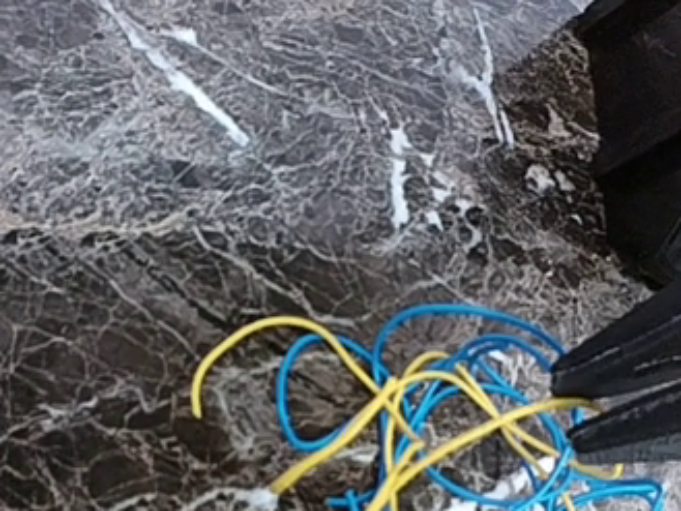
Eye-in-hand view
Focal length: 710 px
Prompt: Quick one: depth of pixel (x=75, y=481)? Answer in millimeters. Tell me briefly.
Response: Pixel (x=75, y=481) is at a depth of 147 mm.

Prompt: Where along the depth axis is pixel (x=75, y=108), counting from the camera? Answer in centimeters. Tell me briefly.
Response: The estimated depth of pixel (x=75, y=108) from the camera is 18.4 cm.

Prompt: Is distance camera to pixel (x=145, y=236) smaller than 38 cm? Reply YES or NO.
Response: YES

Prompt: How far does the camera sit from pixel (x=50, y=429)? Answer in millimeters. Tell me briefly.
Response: The z-distance from the camera to pixel (x=50, y=429) is 149 mm.

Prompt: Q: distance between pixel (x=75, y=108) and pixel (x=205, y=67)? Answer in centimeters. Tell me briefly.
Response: A straight line from pixel (x=75, y=108) to pixel (x=205, y=67) would be 4.4 cm long.

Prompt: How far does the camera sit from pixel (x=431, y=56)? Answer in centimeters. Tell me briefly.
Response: Pixel (x=431, y=56) has a depth from the camera of 26.6 cm.

